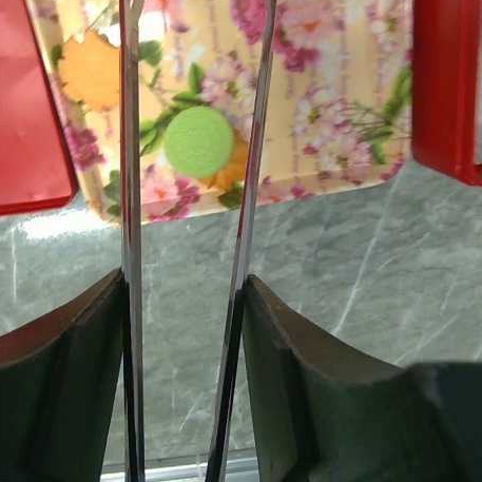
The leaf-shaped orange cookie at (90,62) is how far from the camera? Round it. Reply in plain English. It's roughly 9 inches from the lens.
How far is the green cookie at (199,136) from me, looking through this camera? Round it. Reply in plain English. The depth is 10 inches.
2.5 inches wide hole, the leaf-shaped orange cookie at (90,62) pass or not yes
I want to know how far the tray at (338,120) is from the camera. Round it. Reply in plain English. The camera is 11 inches from the tray at (338,120).
